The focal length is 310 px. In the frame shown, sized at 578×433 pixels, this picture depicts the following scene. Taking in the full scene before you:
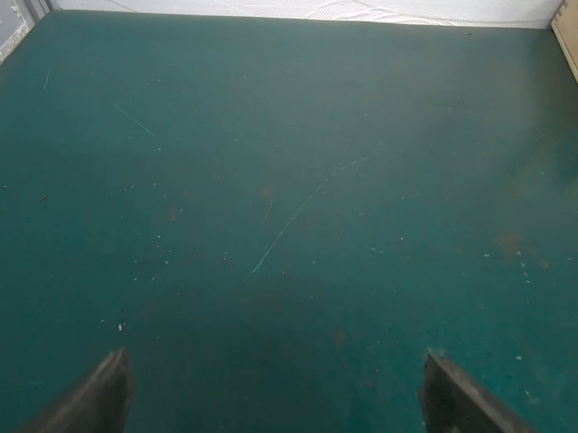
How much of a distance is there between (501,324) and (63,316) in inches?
9.02

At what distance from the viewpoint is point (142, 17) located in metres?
0.343

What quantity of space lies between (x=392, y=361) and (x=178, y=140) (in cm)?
19.8

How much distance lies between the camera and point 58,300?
160mm

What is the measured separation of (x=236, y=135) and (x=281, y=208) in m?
0.076

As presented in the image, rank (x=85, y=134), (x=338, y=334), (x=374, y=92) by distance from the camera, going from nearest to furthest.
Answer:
(x=338, y=334) < (x=85, y=134) < (x=374, y=92)

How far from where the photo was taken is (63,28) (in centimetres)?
32.1

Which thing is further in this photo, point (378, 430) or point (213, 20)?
point (213, 20)

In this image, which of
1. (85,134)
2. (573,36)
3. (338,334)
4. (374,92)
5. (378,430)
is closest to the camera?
(378,430)

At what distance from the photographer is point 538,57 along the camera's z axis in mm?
330

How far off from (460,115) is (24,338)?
33.3cm

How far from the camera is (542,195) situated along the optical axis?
8.75 inches

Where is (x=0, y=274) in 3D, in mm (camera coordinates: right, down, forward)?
(-161, 30, 166)

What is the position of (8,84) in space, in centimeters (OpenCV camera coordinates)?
(-25.3, -11.1, 26.1)

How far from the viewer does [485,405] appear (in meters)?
0.079

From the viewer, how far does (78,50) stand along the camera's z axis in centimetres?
29.8

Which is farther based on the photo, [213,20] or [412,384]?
[213,20]

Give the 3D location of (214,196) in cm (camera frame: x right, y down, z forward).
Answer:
(-5.1, -1.3, 20.4)

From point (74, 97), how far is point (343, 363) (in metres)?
0.286

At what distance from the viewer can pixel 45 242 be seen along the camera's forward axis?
178 millimetres

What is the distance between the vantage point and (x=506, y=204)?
0.215 meters

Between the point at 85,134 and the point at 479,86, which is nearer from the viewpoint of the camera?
the point at 85,134

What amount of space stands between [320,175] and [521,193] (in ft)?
0.465
